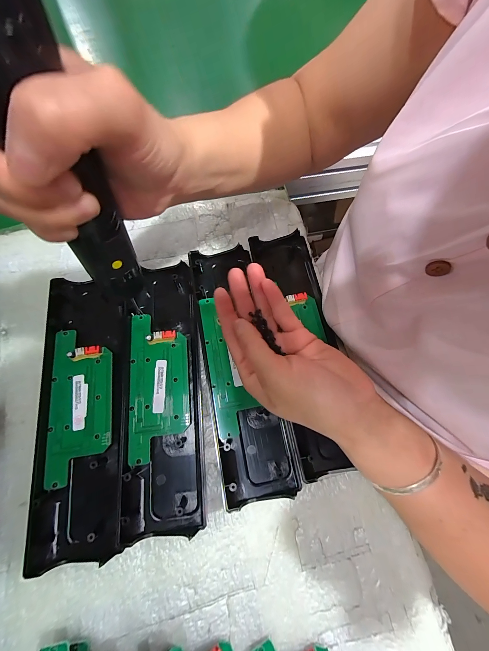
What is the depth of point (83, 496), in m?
0.223
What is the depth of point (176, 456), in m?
0.242
